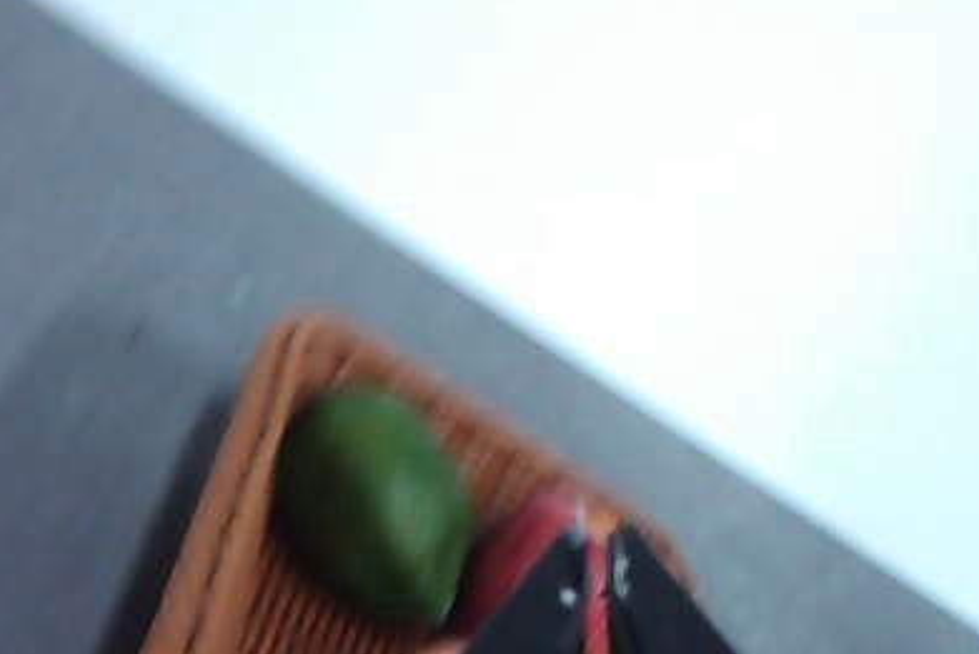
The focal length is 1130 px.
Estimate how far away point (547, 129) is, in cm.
74.2
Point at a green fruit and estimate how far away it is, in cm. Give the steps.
Pixel: (366, 482)
Endpoints: (311, 404), (444, 617)
Size in pixels = √((444 − 311)² + (617 − 404)²) = 251 px
Physical size ≈ 8.3 cm
Depth = focal length × physical size ÷ size in pixels = 1130 × 8.3 ÷ 251 = 37.4 cm
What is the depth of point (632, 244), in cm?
78.2
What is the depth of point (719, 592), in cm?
64.1
